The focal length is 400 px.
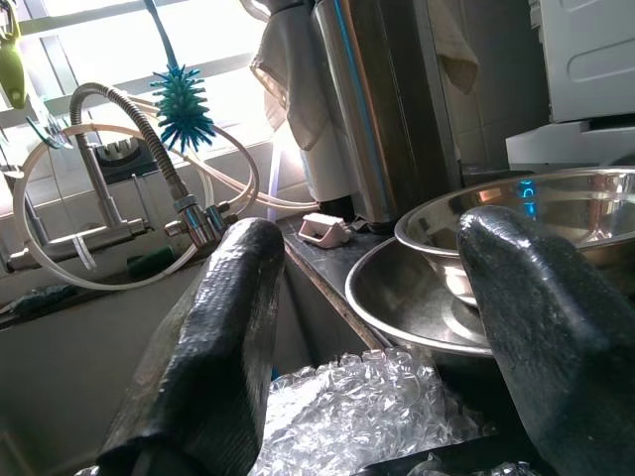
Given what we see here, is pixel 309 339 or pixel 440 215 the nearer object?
pixel 440 215

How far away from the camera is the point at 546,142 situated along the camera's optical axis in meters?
0.523

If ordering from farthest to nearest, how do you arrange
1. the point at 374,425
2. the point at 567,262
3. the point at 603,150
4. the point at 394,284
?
the point at 603,150
the point at 394,284
the point at 374,425
the point at 567,262

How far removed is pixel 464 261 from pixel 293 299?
0.457 meters

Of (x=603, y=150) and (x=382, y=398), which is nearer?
(x=382, y=398)

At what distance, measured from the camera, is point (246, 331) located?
0.197 ft

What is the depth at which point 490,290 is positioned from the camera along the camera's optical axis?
0.082 meters

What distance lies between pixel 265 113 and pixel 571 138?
412mm

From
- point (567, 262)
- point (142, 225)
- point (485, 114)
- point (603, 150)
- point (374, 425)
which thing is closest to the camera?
point (567, 262)

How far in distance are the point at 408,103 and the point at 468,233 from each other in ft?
1.020

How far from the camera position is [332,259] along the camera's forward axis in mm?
368

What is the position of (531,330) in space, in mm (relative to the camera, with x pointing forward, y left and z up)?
(67, -37, -17)

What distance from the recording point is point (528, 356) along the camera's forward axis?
0.229ft

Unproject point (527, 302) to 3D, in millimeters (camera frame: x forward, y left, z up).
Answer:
(68, -37, -12)

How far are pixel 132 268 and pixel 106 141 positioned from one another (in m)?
0.186

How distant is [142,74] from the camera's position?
1.899 ft

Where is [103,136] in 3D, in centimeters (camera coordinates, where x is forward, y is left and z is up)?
(53.7, 29.4, 13.6)

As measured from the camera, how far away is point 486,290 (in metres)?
0.084

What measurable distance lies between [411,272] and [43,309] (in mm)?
499

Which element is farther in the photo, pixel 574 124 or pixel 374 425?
pixel 574 124

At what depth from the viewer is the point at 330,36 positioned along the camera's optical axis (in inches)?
14.66

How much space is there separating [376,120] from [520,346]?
1.080ft

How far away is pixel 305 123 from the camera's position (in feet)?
1.507
